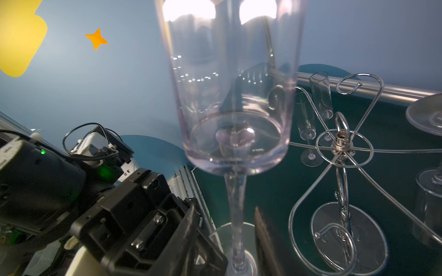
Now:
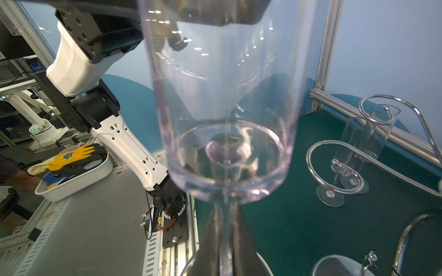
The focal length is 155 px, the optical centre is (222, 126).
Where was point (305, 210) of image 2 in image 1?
[295, 178]
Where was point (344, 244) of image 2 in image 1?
[330, 192]
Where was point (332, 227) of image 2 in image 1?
[318, 183]
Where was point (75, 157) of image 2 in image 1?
hidden
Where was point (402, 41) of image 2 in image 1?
[321, 10]
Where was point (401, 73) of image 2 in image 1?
[332, 34]
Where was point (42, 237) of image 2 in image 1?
out of view
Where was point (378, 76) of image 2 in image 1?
[318, 42]
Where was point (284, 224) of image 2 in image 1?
[281, 197]
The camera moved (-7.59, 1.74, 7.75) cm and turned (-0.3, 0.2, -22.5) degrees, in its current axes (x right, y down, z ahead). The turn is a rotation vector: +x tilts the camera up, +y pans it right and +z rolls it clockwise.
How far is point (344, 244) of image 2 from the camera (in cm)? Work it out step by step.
Same point in image 1: (330, 192)
Lens distortion: small, but non-square pixels can throw off triangulation
Depth ≈ 36.6 cm
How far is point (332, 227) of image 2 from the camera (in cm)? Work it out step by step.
Same point in image 1: (318, 183)
Lens distortion: small, but non-square pixels can throw off triangulation
Depth ≈ 39.6 cm
